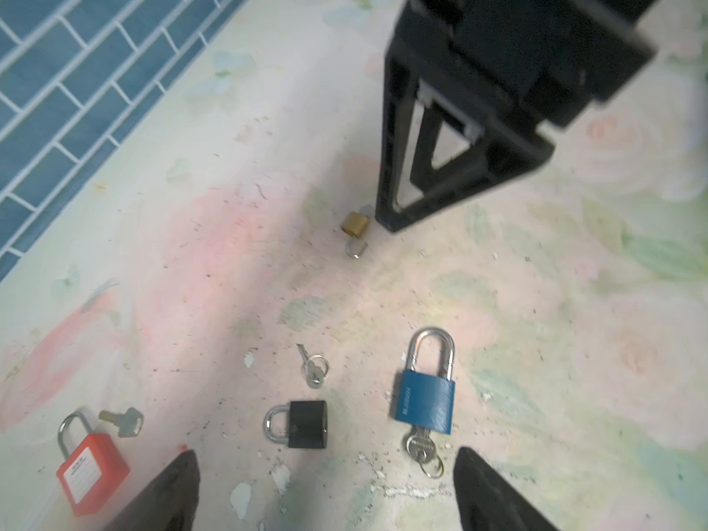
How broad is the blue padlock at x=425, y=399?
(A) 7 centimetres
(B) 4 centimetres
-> (B)
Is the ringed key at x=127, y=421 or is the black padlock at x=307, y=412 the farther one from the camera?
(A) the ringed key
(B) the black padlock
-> (A)
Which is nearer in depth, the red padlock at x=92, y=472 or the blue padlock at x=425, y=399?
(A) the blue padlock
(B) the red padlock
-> (A)
